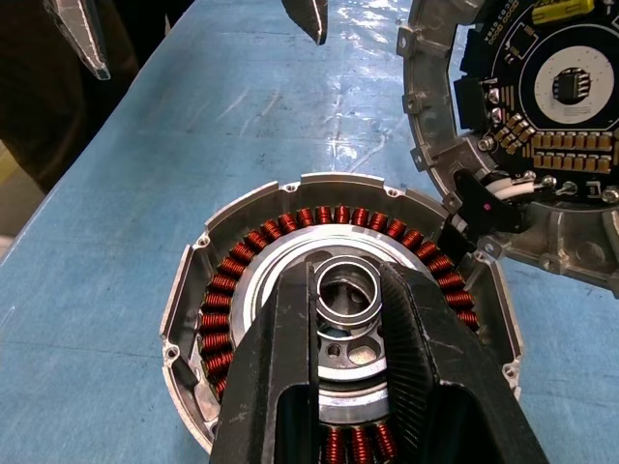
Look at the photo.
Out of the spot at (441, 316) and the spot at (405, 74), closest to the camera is the spot at (441, 316).
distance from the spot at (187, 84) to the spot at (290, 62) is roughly 7.2 centimetres
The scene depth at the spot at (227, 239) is 12.0 centimetres.
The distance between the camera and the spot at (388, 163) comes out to 19.0 centimetres.
